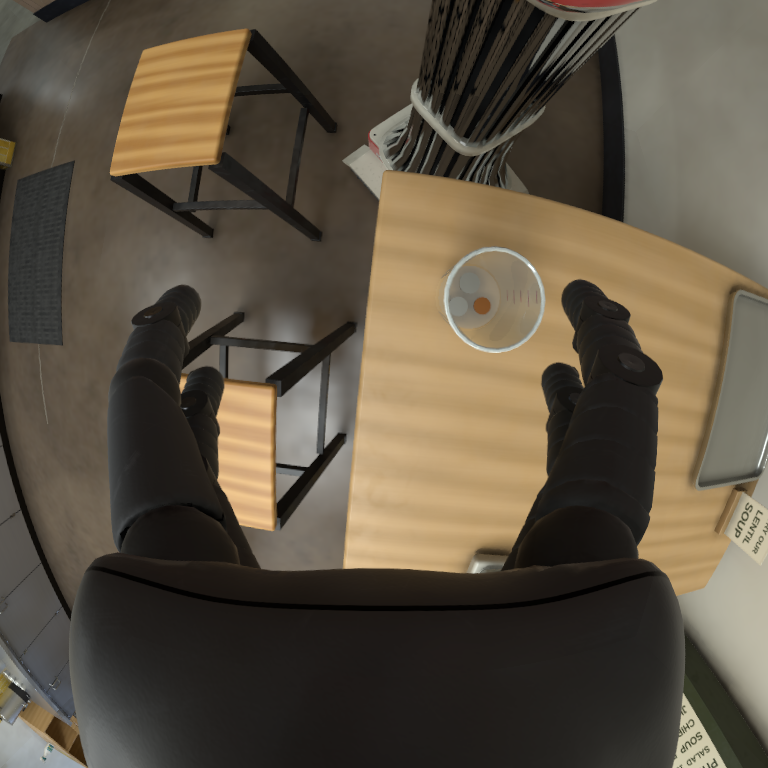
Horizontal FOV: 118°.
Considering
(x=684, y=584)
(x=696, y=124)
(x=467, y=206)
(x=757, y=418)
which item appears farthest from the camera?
(x=696, y=124)

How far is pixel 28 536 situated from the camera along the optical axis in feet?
5.460

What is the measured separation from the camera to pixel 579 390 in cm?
12.5

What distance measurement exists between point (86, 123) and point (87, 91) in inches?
9.36

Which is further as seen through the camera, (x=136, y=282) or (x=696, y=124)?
(x=136, y=282)

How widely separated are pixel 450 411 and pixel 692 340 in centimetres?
38.8

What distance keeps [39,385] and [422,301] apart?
2337 millimetres

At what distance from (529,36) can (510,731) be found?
1.712ft

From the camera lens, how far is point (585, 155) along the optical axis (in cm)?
125.9

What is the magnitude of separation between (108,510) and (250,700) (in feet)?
8.048

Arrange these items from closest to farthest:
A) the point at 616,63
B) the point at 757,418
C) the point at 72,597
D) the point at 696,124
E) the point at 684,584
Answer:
the point at 757,418 → the point at 684,584 → the point at 696,124 → the point at 616,63 → the point at 72,597

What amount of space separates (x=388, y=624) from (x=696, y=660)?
114.3 cm

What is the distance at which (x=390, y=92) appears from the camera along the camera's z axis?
1211 mm

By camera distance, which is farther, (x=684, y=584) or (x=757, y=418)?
(x=684, y=584)

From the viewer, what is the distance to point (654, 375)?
69 millimetres

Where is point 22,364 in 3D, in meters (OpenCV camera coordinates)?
(-2.170, -0.117, 1.488)

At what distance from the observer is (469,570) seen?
48.4cm

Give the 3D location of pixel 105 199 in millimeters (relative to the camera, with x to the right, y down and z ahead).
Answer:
(-1344, -890, 1291)

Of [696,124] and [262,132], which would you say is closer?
[696,124]

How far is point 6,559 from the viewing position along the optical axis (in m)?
1.397

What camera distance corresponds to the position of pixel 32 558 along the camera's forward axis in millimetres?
1662

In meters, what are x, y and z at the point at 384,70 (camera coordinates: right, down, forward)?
(0.002, -1.318, 1.181)

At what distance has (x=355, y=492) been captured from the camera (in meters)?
0.467
